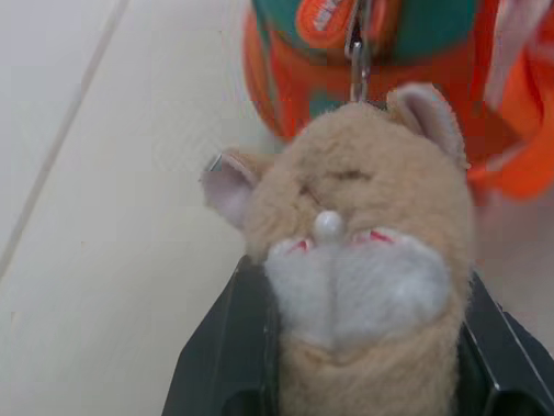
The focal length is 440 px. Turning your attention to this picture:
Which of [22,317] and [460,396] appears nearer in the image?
[460,396]

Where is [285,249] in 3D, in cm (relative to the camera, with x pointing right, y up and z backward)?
(0.2, -0.7, -7.4)

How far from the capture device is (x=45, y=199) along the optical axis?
26.4cm

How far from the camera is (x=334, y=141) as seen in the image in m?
0.082

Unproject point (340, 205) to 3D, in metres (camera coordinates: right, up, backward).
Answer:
(0.011, 0.000, -0.074)

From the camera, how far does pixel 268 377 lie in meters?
0.057

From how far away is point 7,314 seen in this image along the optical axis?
22.5 centimetres

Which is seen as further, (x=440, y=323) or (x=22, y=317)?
(x=22, y=317)

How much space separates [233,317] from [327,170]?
31mm

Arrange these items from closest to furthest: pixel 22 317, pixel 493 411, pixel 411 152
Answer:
1. pixel 493 411
2. pixel 411 152
3. pixel 22 317

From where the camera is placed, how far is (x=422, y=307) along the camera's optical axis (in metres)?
0.061

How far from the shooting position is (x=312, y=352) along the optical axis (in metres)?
0.064

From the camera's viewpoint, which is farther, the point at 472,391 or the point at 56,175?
the point at 56,175

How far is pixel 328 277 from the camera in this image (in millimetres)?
67

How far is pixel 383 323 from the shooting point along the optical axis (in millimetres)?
61

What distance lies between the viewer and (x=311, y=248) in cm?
7.1

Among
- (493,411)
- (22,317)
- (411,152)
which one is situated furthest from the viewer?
(22,317)

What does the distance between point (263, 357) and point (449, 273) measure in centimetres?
3.0

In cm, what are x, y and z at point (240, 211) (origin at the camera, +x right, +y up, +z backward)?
(-0.8, -0.1, -9.7)

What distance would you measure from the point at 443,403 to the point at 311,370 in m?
0.019
